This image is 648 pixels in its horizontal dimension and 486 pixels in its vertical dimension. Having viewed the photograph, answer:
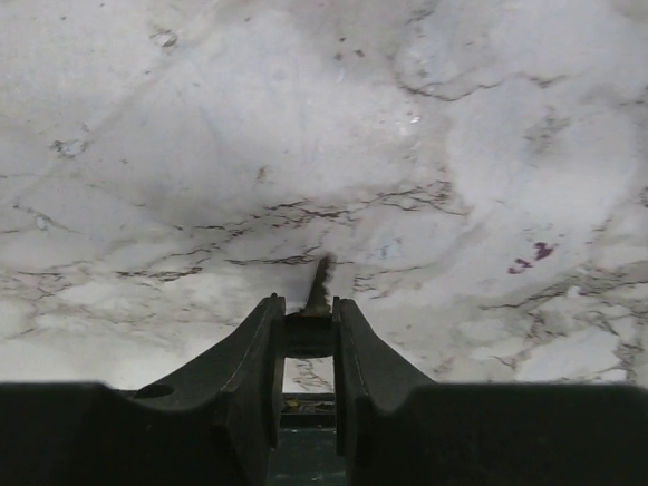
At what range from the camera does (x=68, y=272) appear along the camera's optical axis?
0.521 feet

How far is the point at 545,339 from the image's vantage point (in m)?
0.215

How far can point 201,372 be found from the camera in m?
0.080

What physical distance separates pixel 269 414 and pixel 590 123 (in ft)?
0.471

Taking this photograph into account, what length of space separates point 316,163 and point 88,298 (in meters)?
0.101

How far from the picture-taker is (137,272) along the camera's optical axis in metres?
0.163

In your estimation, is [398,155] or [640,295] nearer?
[398,155]

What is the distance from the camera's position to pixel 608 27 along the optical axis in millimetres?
134

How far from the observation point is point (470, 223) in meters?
0.169

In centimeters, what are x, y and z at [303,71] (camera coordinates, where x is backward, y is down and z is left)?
(-13.1, -5.1, 0.6)

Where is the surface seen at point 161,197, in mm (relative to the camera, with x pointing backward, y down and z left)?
(-147, -15, 55)

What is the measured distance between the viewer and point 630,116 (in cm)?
15.2

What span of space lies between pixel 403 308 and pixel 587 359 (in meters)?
0.117

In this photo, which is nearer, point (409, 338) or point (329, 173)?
point (329, 173)

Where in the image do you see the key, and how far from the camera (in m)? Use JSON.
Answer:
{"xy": [320, 279], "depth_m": 0.175}

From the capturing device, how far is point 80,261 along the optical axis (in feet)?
0.515

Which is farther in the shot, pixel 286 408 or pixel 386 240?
pixel 286 408

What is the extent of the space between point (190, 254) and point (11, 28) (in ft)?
0.273
